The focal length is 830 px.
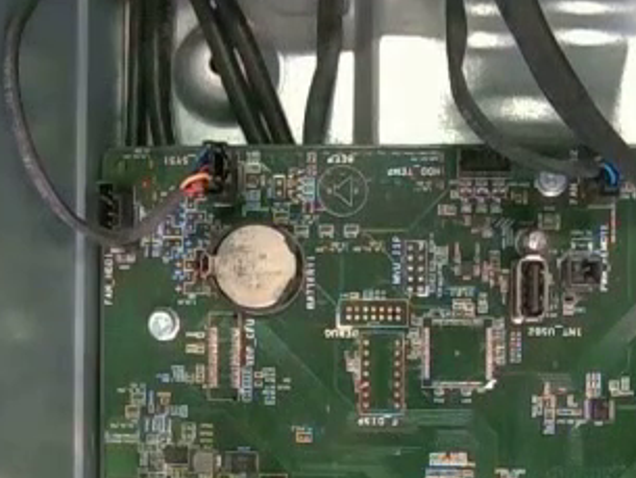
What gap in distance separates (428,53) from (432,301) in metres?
0.068

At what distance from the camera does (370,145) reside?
0.209m

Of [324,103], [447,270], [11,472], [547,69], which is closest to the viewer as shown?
[547,69]

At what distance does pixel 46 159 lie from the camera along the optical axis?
195mm

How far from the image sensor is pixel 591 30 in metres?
0.217

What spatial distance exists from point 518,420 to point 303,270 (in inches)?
2.56

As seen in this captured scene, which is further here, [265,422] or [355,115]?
[355,115]

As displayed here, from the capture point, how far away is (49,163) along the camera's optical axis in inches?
7.71

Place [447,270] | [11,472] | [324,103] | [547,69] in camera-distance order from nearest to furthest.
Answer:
[547,69]
[11,472]
[447,270]
[324,103]

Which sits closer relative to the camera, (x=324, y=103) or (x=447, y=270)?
(x=447, y=270)

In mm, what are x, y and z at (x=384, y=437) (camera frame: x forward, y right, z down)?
(200, 17, 49)

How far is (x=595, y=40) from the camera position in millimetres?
217

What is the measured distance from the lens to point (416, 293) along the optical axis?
0.203 meters

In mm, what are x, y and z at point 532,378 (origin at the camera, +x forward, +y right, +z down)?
(197, 53, 34)

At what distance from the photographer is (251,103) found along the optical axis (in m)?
0.224

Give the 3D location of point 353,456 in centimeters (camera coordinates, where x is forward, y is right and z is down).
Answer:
(20.1, 0.9, 5.4)

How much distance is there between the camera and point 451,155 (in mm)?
206

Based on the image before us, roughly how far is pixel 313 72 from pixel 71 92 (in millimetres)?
62

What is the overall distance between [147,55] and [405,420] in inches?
4.71

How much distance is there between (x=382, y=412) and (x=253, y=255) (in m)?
0.050

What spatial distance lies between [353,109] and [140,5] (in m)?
0.064

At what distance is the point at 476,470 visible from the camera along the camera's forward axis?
0.196 meters
